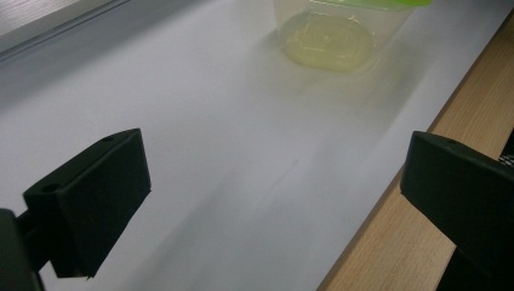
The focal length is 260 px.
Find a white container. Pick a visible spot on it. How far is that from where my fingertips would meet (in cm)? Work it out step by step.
Where the fingertips would meet: pixel (280, 150), depth ≈ 11.2 cm
White container: pixel (335, 32), depth ≈ 20.5 cm
Ahead = object depth - fingertip depth = 20.5 - 11.2 = 9.3 cm
Right of the fingertips ≈ 5.1 cm
Down from the fingertips ≈ -9.1 cm
Straight-line distance = √(ahead² + right² + down²) = √(9.3² + 5.1² + (-9.1)²) = 14.0 cm
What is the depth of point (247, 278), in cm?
11.4
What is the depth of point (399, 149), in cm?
15.3
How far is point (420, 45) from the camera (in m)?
0.203
